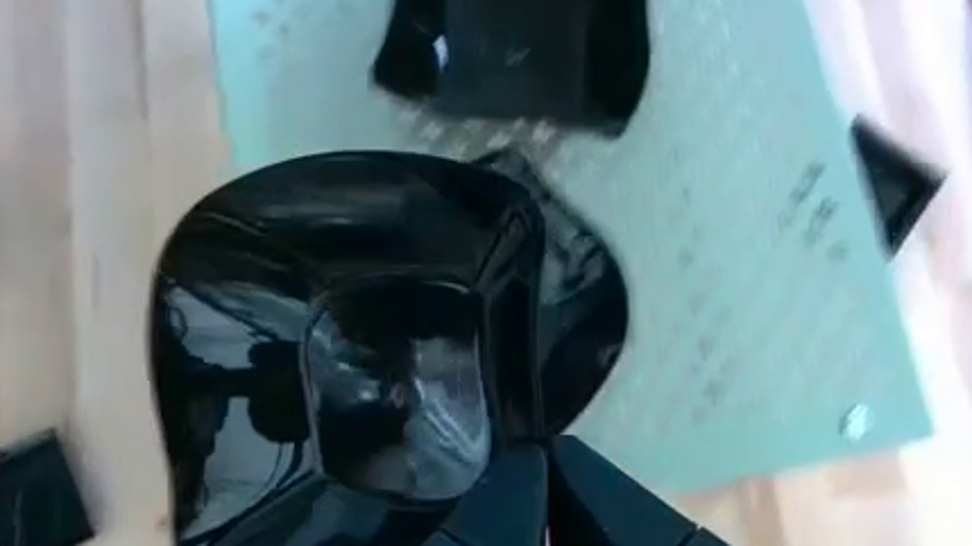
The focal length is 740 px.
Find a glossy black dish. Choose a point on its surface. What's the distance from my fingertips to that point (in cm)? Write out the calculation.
Where the fingertips would meet: at (562, 479), depth ≈ 10.9 cm
Glossy black dish: at (517, 44), depth ≈ 27.3 cm
Ahead = object depth - fingertip depth = 27.3 - 10.9 = 16.4 cm
Right of the fingertips ≈ 0.0 cm
Down from the fingertips ≈ -13.3 cm
Total distance = sqrt(ahead^2 + right^2 + down^2) = sqrt(16.4^2 + 0.0^2 + (-13.3)^2) = 21.1 cm
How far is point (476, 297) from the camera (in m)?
0.139
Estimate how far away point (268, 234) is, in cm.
13.9
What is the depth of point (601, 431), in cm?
25.2
